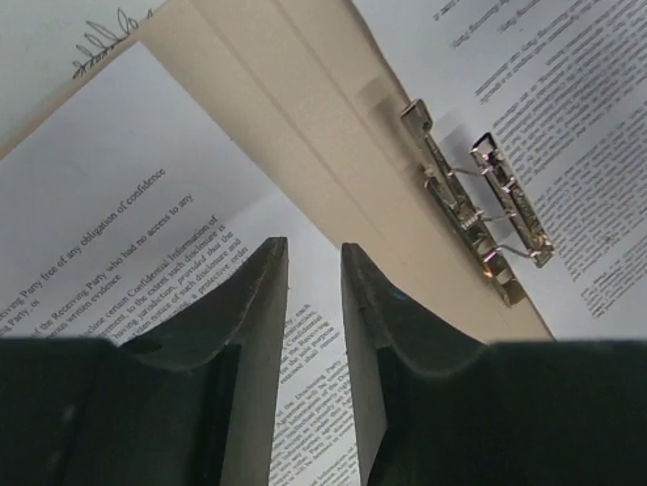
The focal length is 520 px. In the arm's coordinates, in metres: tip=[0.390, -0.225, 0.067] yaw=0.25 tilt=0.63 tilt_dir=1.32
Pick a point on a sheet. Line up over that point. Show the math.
Sheet: at (532, 1)
Going straight down, the gripper lands at: (273, 200)
Gap right in the picture ≈ 0.103 m
Gap up in the picture ≈ 0.071 m
Picture right, in the arm's axes = (cos(yaw), sin(yaw)) = (cos(0.25), sin(0.25)) = (0.969, 0.247)
Picture up, in the arm's axes = (-sin(yaw), cos(yaw)) = (-0.247, 0.969)
Move = gap right × picture right + gap up × picture up = 0.103 × (0.969, 0.247) + 0.071 × (-0.247, 0.969) = (0.082, 0.094) m
Goal = tip + move = (0.390, -0.225) + (0.082, 0.094) = (0.472, -0.131) m
Distance to move = √(0.082² + 0.094²) = 0.125 m
Lined up to begin with (within 0.02 m)? 0.125 ≥ 0.02, so no
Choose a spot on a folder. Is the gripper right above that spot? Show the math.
Folder: at (267, 43)
Going straight down, the gripper lands at: (273, 200)
Gap right in the picture ≈ -0.001 m
Gap up in the picture ≈ 0.056 m
Picture right, in the arm's axes = (cos(yaw), sin(yaw)) = (cos(0.25), sin(0.25)) = (0.969, 0.247)
Picture up, in the arm's axes = (-sin(yaw), cos(yaw)) = (-0.247, 0.969)
Move = gap right × picture right + gap up × picture up = -0.001 × (0.969, 0.247) + 0.056 × (-0.247, 0.969) = (-0.015, 0.054) m
Goal = tip + move = (0.390, -0.225) + (-0.015, 0.054) = (0.375, -0.171) m
Distance to move = √((-0.015)² + 0.054²) = 0.056 m
Lined up (within 0.02 m)? 0.056 ≥ 0.02, so no
